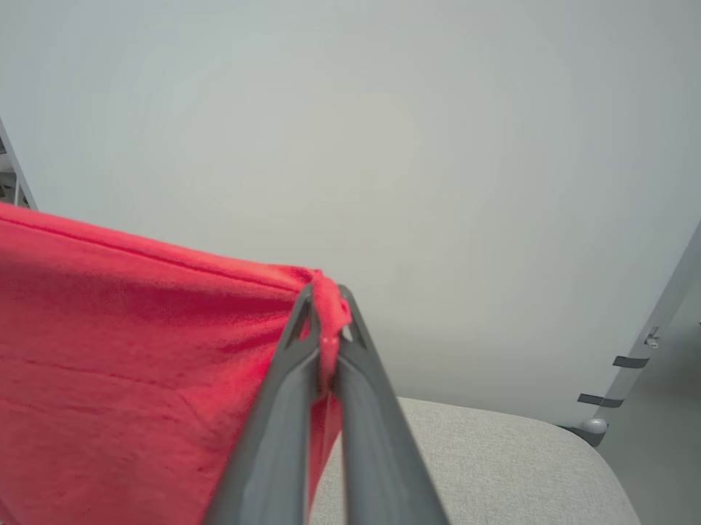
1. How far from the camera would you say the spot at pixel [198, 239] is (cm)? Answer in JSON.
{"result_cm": 66.5}
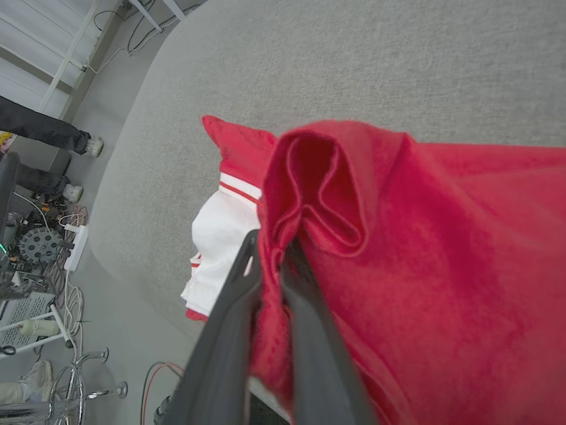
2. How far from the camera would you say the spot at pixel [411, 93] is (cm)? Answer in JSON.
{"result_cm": 19.3}
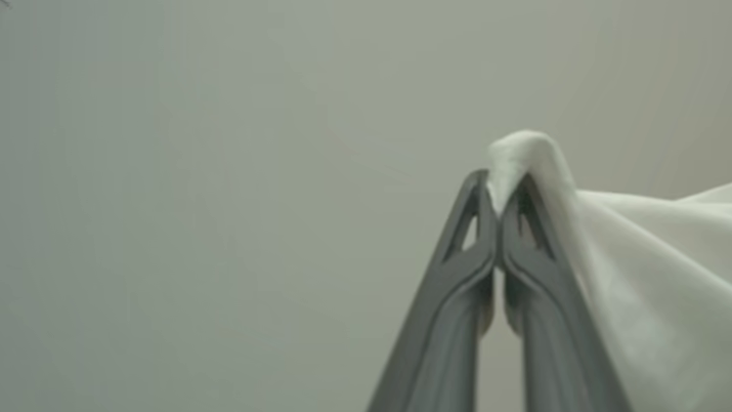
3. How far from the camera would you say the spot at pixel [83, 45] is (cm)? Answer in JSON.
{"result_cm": 45.4}
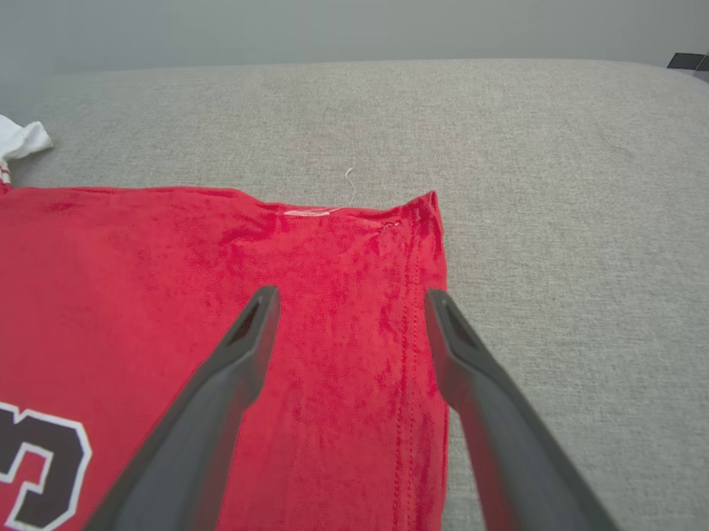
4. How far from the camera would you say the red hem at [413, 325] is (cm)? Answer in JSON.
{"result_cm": 16.9}
